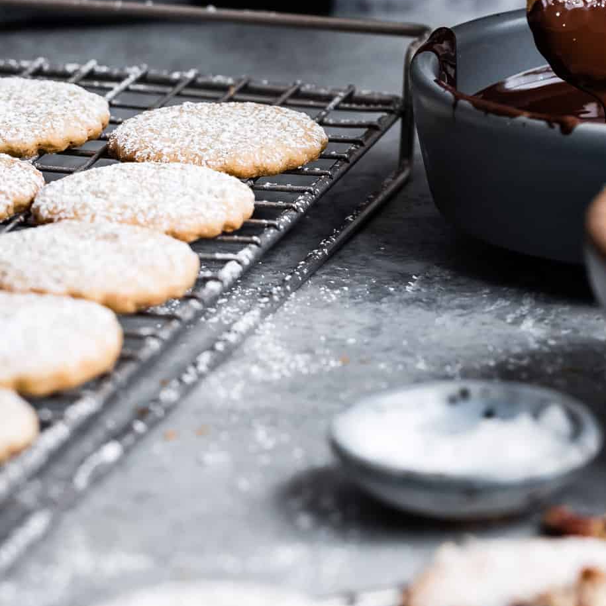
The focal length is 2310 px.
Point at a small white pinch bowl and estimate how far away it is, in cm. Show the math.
Location: (459, 418)
Endpoints: (332, 450), (600, 448)
Span in the image = √((600 - 332)² + (450 - 448)²) = 268 px
Physical span ≈ 7.0 cm
Distance from the camera = focal length · physical span / span in the image = 2310 · 7.0 / 268 = 60.3 cm
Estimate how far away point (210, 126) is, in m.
0.881
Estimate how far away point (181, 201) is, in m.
0.791
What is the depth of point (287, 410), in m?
0.675
